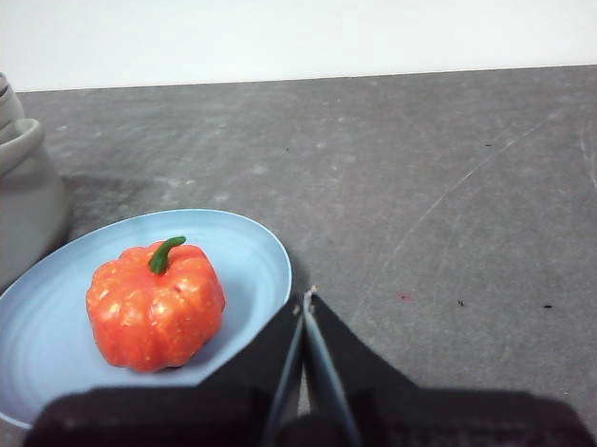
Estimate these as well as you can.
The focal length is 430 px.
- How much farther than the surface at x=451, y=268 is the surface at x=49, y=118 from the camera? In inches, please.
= 15.3
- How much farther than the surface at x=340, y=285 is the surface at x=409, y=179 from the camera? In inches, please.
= 4.4
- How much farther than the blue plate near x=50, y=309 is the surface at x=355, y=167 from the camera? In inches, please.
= 5.6
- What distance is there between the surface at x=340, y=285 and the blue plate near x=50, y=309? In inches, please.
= 8.2
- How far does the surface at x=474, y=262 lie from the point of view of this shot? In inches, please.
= 12.3
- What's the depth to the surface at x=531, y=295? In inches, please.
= 11.0
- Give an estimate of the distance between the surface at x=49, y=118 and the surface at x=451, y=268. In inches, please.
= 26.5
